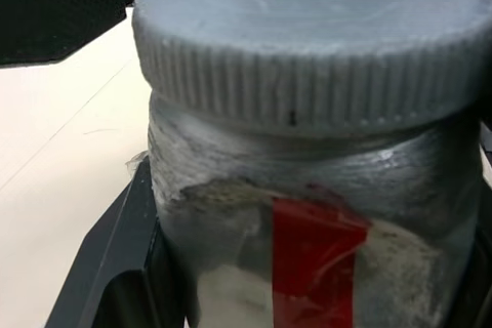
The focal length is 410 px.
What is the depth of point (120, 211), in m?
0.068
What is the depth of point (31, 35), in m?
0.062
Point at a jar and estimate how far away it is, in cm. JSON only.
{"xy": [264, 147], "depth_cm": 5.3}
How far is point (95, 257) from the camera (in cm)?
6.1
